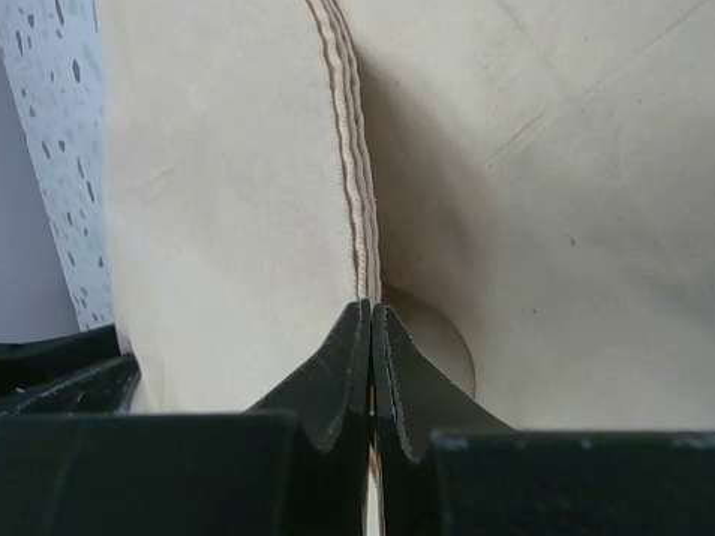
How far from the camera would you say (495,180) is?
0.181 m

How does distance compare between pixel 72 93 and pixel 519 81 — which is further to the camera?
pixel 72 93

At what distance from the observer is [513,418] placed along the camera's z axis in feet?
0.695

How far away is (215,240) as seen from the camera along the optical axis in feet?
0.929

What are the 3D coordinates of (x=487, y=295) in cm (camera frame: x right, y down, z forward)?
(4.5, 0.9, 20.1)

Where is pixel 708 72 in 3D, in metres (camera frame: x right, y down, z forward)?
(0.078, -0.043, 0.126)

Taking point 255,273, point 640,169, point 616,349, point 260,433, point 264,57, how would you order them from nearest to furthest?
point 260,433 → point 640,169 → point 616,349 → point 264,57 → point 255,273

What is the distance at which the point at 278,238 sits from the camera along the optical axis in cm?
25.0

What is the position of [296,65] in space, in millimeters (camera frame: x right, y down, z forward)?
(-23, -77, 221)

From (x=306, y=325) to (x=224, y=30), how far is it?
129 mm

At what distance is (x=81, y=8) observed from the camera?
39.2cm

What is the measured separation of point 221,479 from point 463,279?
0.179 m

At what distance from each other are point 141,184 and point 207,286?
71 millimetres

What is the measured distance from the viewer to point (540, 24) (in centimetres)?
15.2

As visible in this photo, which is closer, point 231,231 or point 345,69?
point 345,69

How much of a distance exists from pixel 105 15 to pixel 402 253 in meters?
0.216

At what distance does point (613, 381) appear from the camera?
6.82 inches

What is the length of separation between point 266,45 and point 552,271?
0.462 feet

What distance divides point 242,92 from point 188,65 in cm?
4.2

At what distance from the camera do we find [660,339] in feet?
0.515

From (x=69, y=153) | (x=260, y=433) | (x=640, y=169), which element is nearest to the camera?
(x=260, y=433)

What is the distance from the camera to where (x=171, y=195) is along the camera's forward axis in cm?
30.1

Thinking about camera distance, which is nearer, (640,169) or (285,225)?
(640,169)
